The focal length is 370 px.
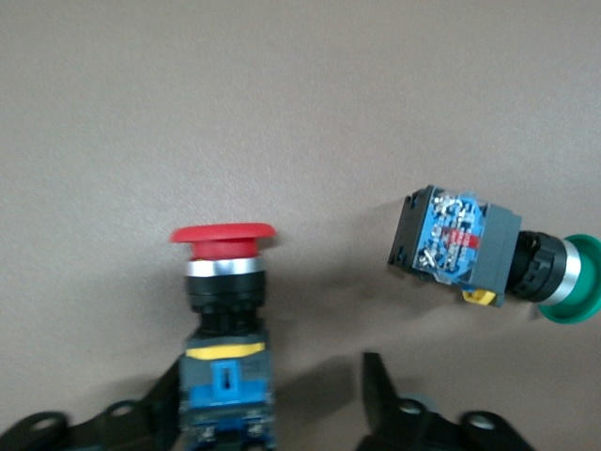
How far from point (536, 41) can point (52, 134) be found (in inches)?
8.82

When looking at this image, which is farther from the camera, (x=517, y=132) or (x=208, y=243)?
(x=517, y=132)

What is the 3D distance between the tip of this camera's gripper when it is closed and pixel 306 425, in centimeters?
2.6

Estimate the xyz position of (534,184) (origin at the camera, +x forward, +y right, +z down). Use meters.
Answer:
(0.172, 0.110, -0.021)

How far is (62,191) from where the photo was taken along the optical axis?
0.481 ft

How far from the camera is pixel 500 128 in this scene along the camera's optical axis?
0.171 metres

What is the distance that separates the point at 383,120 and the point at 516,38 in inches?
3.14

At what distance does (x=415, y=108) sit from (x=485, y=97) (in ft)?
0.116

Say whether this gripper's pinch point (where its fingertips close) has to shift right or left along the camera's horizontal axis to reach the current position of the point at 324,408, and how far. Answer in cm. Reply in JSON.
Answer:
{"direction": "right", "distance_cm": 1.9}

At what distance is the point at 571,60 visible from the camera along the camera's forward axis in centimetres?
17.7

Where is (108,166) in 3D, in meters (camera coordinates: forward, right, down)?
(0.149, -0.080, -0.026)

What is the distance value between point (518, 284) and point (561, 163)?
73mm

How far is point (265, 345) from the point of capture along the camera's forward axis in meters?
0.124

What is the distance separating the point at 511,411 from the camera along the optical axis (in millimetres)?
165

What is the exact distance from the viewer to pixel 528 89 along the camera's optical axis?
0.174 meters

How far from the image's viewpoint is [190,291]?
124 millimetres

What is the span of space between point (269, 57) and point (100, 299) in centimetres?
12.4

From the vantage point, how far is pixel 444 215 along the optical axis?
0.449 ft

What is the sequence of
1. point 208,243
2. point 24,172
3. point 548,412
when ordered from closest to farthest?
point 208,243, point 24,172, point 548,412

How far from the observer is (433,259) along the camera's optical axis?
0.137m

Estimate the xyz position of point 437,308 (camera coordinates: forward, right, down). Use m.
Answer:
(0.163, 0.060, 0.035)

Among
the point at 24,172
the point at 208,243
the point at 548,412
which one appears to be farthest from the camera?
the point at 548,412

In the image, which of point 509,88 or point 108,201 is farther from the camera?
point 509,88

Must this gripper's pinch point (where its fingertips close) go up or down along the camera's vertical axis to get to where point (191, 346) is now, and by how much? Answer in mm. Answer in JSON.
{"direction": "up", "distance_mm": 25}

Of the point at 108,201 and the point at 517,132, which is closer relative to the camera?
the point at 108,201

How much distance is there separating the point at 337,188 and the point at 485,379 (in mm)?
109

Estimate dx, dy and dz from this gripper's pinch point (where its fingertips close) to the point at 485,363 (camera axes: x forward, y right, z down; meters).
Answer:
(0.000, 0.094, -0.001)
